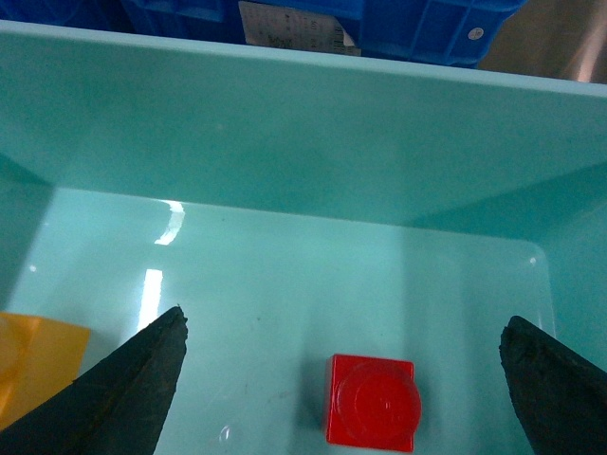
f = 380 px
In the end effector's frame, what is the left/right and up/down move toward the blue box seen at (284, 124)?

The gripper should go 2.0 centimeters left and 3.6 centimeters up.

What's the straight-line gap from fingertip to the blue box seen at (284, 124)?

I estimate 7.7 centimeters.

